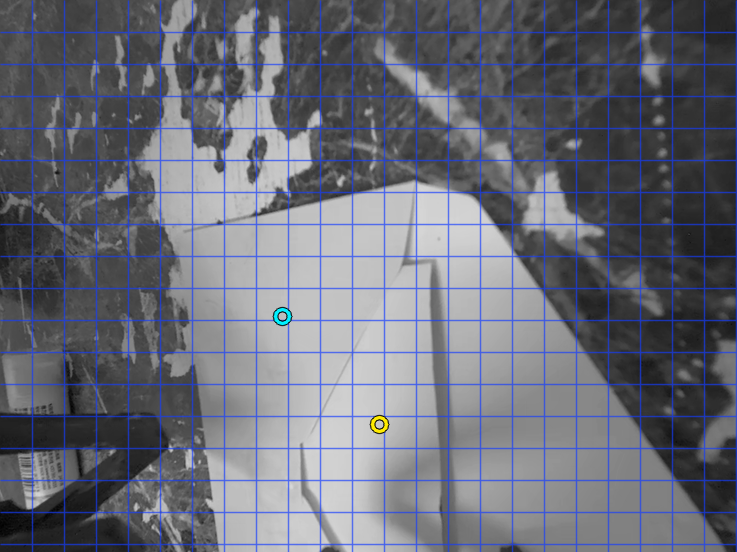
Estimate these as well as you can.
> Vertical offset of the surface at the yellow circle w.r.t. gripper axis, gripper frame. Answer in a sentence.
In the end effector frame, the vertical misalignment between the approach axis and the surface at the yellow circle is 1.4 centimeters up.
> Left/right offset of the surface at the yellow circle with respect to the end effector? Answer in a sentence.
Lining my fingers up with the surface at the yellow circle takes a sideways move of 1.0 centimeters left.
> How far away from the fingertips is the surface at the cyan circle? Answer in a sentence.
The surface at the cyan circle lies roughly 7.7 centimeters from the fingertips.
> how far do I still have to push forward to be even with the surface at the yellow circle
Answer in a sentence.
The gripper's remaining advance to be level with the surface at the yellow circle is 2.4 centimeters.
